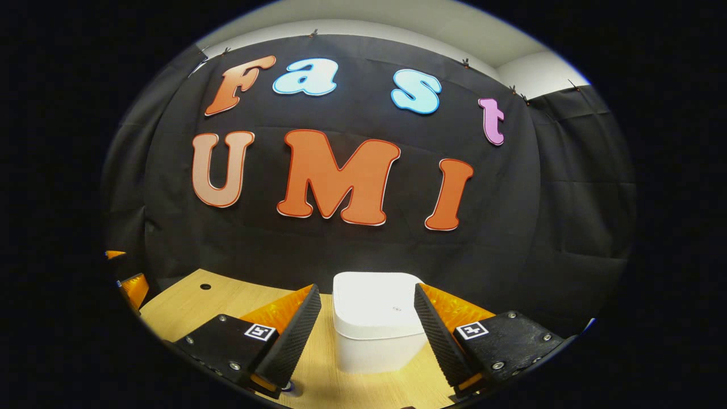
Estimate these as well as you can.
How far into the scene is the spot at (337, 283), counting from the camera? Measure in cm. 33.5 centimeters
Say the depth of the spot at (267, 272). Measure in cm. 57.1 centimeters
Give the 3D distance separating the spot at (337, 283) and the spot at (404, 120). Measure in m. 0.540 meters
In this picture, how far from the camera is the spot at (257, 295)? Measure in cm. 51.3 centimeters
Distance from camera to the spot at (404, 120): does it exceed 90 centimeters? no
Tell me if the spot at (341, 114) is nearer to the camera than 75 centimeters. yes
